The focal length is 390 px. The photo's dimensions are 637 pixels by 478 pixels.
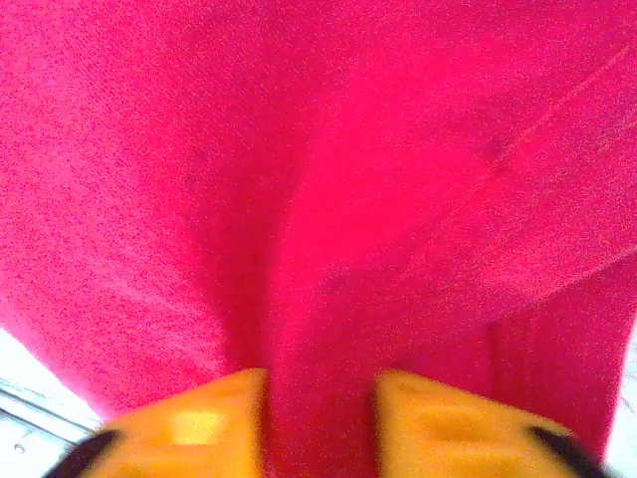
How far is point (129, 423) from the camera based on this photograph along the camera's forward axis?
2.61 inches

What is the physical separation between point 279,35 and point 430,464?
0.267 ft

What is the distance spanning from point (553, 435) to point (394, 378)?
30mm

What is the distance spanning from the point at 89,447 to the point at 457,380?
0.261ft

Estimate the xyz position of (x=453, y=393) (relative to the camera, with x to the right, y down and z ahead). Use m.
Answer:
(0.027, 0.029, 0.074)

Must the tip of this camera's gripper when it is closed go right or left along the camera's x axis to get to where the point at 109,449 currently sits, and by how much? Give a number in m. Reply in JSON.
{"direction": "left", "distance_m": 0.033}

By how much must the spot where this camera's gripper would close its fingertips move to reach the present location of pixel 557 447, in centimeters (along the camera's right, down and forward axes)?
(3.5, -0.4, -3.5)

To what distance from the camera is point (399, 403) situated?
0.071 metres

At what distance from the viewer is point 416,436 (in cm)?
6.1

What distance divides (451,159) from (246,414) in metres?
0.065

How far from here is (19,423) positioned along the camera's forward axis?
245 mm

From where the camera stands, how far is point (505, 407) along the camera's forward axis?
0.226 feet

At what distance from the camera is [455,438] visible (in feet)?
0.236

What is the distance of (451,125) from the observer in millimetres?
82

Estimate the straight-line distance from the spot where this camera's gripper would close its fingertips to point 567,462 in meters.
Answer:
0.052

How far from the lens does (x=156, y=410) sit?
7.0 cm

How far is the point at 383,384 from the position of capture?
81mm

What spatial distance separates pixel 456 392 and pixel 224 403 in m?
0.044

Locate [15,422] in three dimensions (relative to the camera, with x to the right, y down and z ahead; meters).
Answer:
(-0.189, 0.115, 0.245)

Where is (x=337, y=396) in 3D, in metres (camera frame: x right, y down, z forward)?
(0.005, 0.033, 0.083)

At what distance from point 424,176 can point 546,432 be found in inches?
2.04
